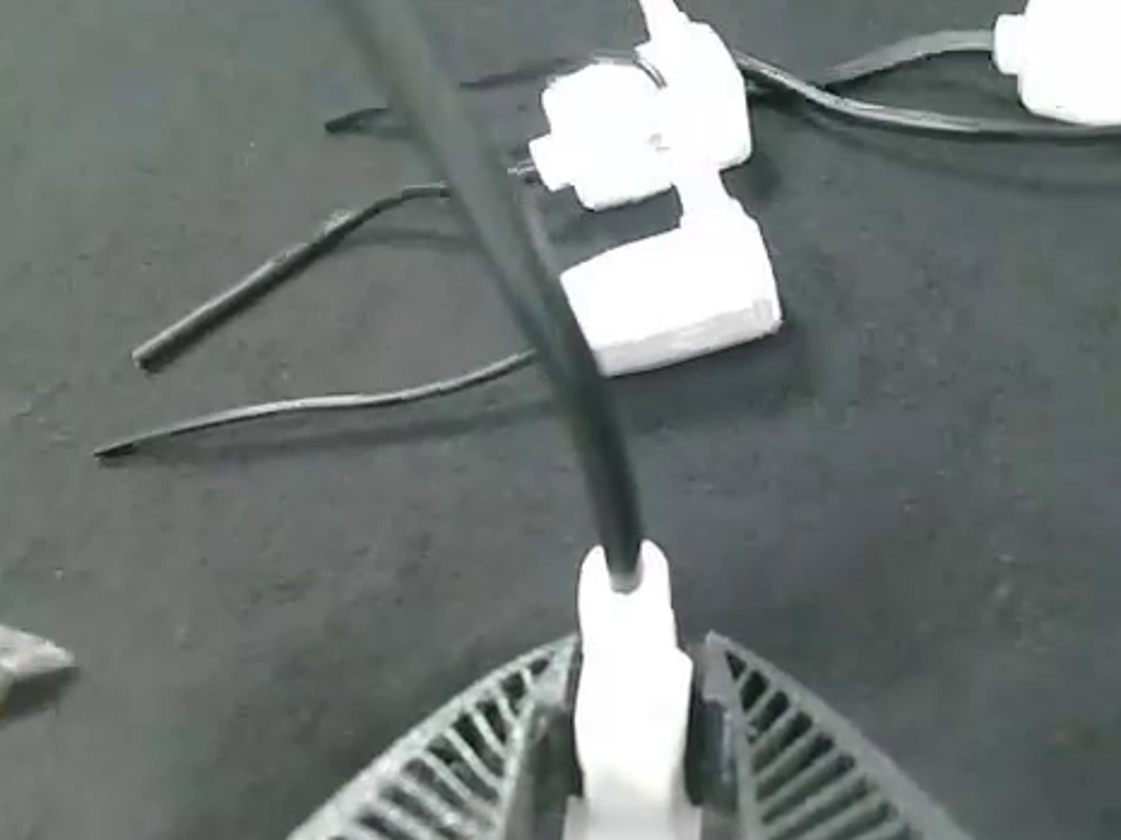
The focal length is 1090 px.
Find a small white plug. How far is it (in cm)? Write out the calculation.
Position in the image: (631, 821)
Opposite edges: (576, 718), (686, 718)
Span in pixels = 686 - 576 = 110 px
Real span ≈ 1.2 cm
Distance from the camera = focal length * real span / span in pixels = 1090 * 1.2 / 110 = 11.9 cm
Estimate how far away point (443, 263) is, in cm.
29.8
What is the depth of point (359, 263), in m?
0.303
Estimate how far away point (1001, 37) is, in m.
0.279
